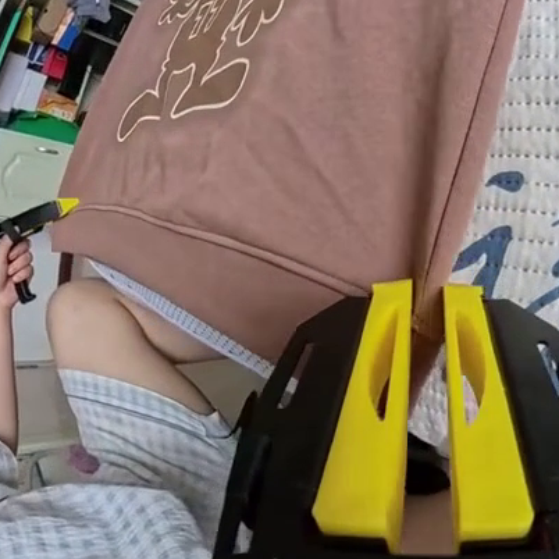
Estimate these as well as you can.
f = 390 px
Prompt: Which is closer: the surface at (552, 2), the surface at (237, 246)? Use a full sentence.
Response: Of the surface at (552, 2) and the surface at (237, 246), the one in front from the camera's view is the surface at (552, 2).

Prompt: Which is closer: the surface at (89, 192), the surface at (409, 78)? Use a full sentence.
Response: Of the surface at (89, 192) and the surface at (409, 78), the one in front from the camera's view is the surface at (409, 78).

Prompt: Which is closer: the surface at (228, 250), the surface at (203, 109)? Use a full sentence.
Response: Of the surface at (228, 250) and the surface at (203, 109), the one in front from the camera's view is the surface at (228, 250).

